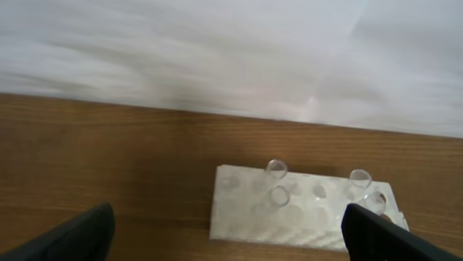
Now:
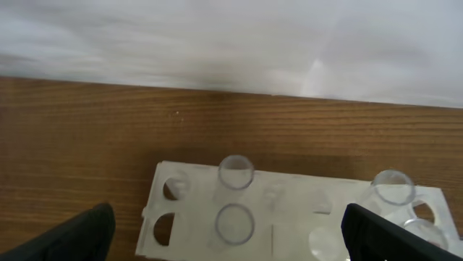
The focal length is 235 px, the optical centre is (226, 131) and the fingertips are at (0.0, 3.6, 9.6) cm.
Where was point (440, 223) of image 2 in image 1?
[388, 203]
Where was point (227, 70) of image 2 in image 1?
[244, 101]
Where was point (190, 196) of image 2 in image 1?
[241, 188]
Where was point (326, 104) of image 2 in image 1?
[317, 127]
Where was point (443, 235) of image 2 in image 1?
[390, 210]
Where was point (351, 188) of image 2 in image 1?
[337, 183]
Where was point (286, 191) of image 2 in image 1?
[298, 184]
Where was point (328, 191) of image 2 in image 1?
[323, 184]
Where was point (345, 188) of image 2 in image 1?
[333, 183]
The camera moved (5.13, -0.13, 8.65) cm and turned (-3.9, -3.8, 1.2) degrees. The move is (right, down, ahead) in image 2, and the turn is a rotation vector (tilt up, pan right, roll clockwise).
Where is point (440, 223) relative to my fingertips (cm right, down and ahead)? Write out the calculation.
Match in image 1: (388, 203)
Lens distortion: small
With the camera's turn undone = (388, 203) rotated by (3.9, 3.8, -1.2) degrees = (410, 185)
Disparity in y = 185 - 223 = -38 px
Pixels from centre = 185 - 131 = 54 px
Depth = (focal length * move down - pixels from centre * move ahead) / disparity = (235 * (-0.13) - 54 * 8.65) / (-38) = (-30.55 - 467.1) / (-38) = -497.65 / (-38) = 13.1 cm
Right of the camera = (x - centre x) * depth / focal length = (440 - 226) * 13.1 / 235 = 11.9 cm
Down from the camera = (y - centre y) * depth / focal length = (223 - 131) * 13.1 / 235 = 5.1 cm
From the fingertips = (right, down, depth) - fingertips = (11.9, 5.1, 13.1) - (0.0, 3.6, 9.6) = (11.9, 1.5, 3.5) cm
Between the fingers? no
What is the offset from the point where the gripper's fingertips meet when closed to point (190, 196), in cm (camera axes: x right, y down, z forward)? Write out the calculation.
Match in image 1: (241, 188)
Lens distortion: small
With the camera's turn undone = (241, 188) rotated by (3.9, 3.8, -1.2) degrees = (257, 171)
Disparity in x = 257 - 190 = 67 px
Pixels from centre = 257 - 226 = 31 px
Depth = (focal length * move right - pixels from centre * move ahead) / disparity = (235 * 5.13 - 31 * 8.65) / 67 = (1205.55 - 268.15) / 67 = 937.4 / 67 = 14.0 cm
Right of the camera = (x - centre x) * depth / focal length = (190 - 226) * 14.0 / 235 = -2.1 cm
Down from the camera = (y - centre y) * depth / focal length = (196 - 131) * 14.0 / 235 = 3.9 cm
From the fingertips = (right, down, depth) - fingertips = (-2.1, 3.9, 14.0) - (0.0, 3.6, 9.6) = (-2.1, 0.3, 4.4) cm
Between the fingers? no
